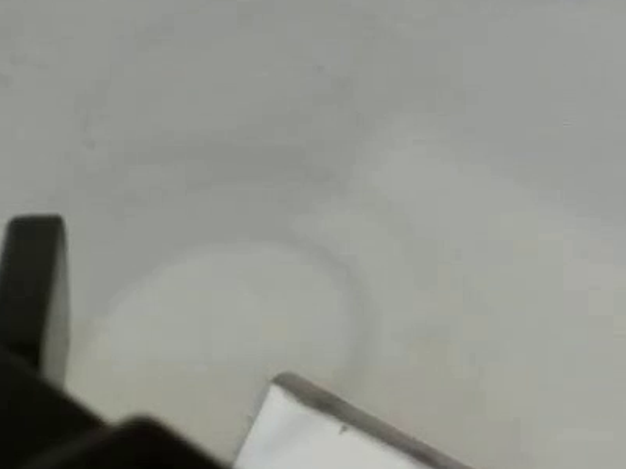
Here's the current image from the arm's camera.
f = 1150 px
<question>Work out how far the point at (366, 286) is from the point at (596, 52). Use millimetres.</question>
<answer>Around 108 millimeters, point to point.</answer>
<question>What's the distance from my viewpoint to the point at (76, 79) in millimetres?</question>
<answer>The camera is 326 millimeters from the point at (76, 79).</answer>
<question>The point at (174, 283) — depth in millimetres?</question>
<answer>It's about 325 millimeters away.</answer>
